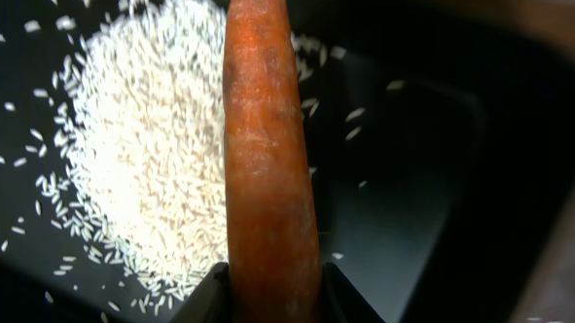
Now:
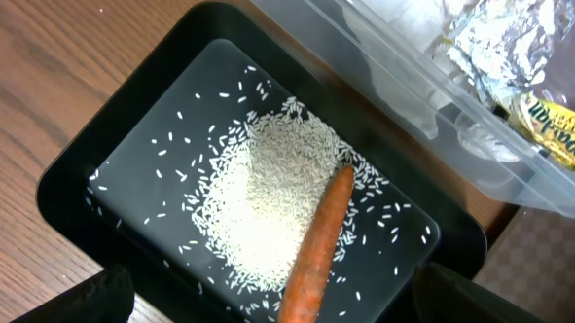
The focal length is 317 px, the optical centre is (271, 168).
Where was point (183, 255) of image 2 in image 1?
[65, 279]
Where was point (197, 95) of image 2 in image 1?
[1, 42]
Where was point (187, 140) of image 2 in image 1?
[12, 113]
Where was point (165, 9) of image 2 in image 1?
out of view
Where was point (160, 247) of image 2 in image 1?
[33, 275]
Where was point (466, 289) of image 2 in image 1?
on the gripper
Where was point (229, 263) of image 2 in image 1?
[129, 270]
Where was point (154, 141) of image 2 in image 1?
out of view
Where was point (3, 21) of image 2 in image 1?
out of view
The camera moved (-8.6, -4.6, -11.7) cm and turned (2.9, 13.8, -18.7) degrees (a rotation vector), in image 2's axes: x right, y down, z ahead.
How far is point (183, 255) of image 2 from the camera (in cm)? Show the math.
In image 1: (65, 279)
Lens distortion: small
Corrected for the turn = (65, 279) rotated by (-2.9, -13.8, 18.7) degrees = (-108, 221)
Disparity in x = -108 - 183 = -291 px
Pixels from centre = -108 - 271 = -379 px
Depth = (focal length * move right - pixels from centre * move ahead) / disparity = (317 * (-8.6) - (-379) * (-11.7)) / (-291) = (-2726.2 - 4434.3) / (-291) = -7160.5 / (-291) = 24.6 cm
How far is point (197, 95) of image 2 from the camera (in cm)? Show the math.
In image 1: (1, 42)
Lens distortion: small
Corrected for the turn = (1, 42) rotated by (-2.9, -13.8, 18.7) degrees = (-81, -82)
Disparity in x = -81 - 197 = -278 px
Pixels from centre = -81 - 271 = -352 px
Depth = (focal length * move right - pixels from centre * move ahead) / disparity = (317 * (-8.6) - (-352) * (-11.7)) / (-278) = (-2726.2 - 4118.4) / (-278) = -6844.6 / (-278) = 24.6 cm
